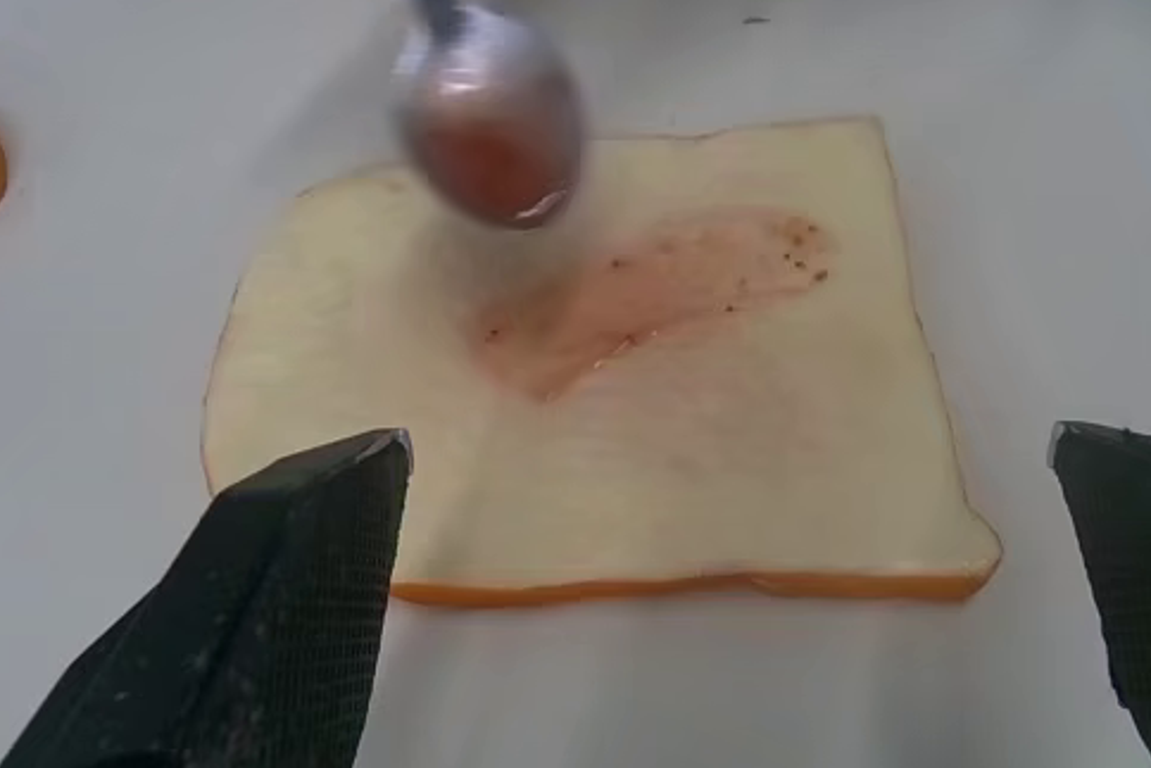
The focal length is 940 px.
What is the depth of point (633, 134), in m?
0.220
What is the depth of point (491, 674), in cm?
14.5
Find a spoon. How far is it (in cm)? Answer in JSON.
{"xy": [472, 105], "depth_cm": 14.8}
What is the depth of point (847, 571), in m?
0.144
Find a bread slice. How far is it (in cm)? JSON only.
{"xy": [612, 372], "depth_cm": 16.8}
